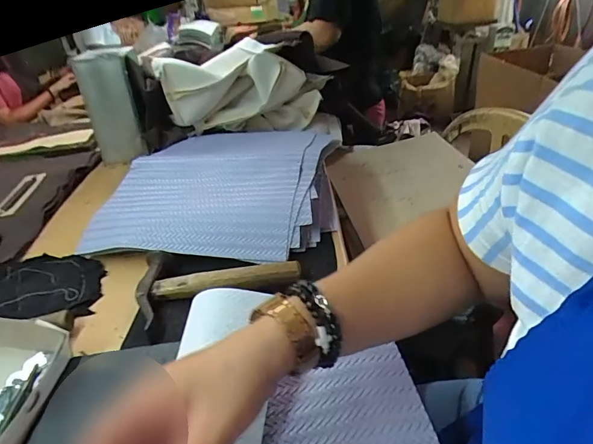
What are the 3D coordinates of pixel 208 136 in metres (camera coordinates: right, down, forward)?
(-0.180, -0.176, 0.820)

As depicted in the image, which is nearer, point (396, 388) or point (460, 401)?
point (396, 388)

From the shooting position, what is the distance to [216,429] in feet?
0.749

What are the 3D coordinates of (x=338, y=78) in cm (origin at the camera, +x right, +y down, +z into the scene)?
(9.8, -33.5, 93.0)

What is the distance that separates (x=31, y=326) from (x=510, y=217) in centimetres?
43.8

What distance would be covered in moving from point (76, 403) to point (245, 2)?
5.249ft

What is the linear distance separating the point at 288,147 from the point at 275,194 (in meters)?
0.152

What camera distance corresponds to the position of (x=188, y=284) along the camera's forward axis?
0.479 metres

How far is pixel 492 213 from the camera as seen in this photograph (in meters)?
0.244

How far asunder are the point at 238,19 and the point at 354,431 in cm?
176.1

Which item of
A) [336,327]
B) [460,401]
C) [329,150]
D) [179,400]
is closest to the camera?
[179,400]

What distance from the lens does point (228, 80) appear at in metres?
0.797

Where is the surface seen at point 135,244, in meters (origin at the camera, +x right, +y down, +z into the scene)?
(-0.222, 0.031, 0.549)

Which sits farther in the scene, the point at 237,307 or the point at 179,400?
the point at 237,307

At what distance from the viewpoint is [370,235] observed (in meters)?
0.792

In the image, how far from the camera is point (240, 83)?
82.7 cm

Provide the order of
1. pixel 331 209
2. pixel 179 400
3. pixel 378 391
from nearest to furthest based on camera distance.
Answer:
pixel 179 400, pixel 378 391, pixel 331 209

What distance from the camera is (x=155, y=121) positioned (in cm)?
81.4

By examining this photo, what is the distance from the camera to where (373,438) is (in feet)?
0.996

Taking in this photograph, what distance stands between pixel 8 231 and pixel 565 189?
76.3 cm

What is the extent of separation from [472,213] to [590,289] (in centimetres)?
11.7

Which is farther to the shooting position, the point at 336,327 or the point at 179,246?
the point at 179,246

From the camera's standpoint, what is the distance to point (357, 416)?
32.1cm
